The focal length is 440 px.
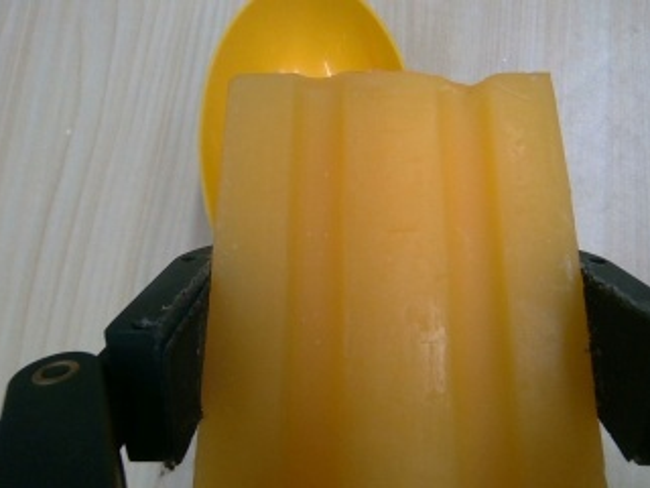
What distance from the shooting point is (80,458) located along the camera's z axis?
50 millimetres

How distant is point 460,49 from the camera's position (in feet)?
0.677

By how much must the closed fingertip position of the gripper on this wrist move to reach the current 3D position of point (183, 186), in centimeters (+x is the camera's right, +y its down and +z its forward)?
(-8.5, -3.5, 10.6)

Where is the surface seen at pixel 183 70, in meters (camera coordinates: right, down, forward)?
(-0.072, -0.089, 0.228)

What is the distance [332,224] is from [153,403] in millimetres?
41

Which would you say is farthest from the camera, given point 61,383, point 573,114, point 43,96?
point 43,96

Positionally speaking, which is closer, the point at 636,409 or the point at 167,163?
the point at 636,409

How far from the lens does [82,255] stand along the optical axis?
0.221 m

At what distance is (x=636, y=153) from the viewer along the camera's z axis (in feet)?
0.611

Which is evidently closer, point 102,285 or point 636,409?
point 636,409

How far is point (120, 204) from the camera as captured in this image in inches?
8.74

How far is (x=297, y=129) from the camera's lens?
0.085 m

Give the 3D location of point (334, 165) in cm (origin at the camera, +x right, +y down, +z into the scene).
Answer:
(0.2, -1.5, 8.3)

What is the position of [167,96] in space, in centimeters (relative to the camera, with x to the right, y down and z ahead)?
(-8.0, -7.5, 22.7)

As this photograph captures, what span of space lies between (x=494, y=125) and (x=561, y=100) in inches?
5.59

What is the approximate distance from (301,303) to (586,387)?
2.01 inches

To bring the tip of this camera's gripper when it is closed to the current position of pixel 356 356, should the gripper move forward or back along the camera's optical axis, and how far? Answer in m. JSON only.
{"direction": "back", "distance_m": 0.037}

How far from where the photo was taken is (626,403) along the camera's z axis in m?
0.070

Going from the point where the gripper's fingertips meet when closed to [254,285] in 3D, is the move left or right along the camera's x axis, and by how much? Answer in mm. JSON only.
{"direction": "left", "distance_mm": 28}

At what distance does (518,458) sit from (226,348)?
0.052m

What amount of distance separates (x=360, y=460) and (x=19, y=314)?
0.709ft

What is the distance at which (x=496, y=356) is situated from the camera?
74mm

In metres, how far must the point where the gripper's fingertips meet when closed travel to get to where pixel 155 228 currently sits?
0.144

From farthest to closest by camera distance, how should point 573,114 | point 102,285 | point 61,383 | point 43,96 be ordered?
point 43,96 → point 102,285 → point 573,114 → point 61,383

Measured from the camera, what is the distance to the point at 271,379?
0.249 ft

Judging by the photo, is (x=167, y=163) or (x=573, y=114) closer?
(x=573, y=114)

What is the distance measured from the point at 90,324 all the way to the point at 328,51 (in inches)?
6.77
